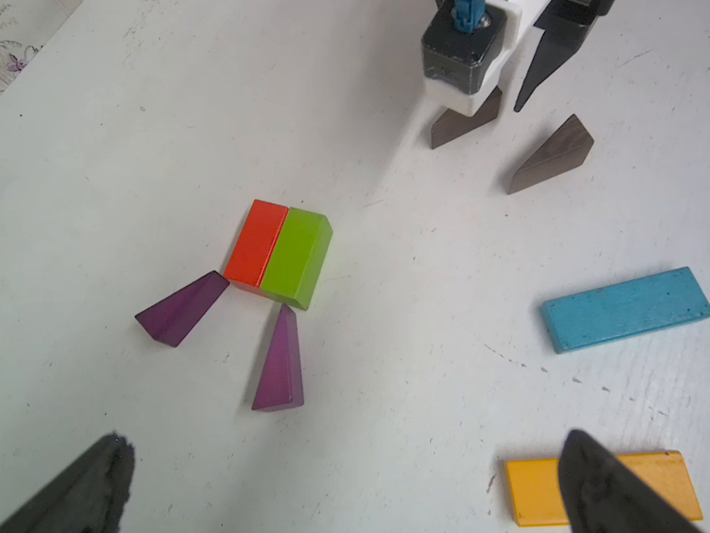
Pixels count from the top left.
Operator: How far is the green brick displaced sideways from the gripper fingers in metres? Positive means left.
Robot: 0.032
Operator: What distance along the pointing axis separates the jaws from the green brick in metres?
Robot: 0.192
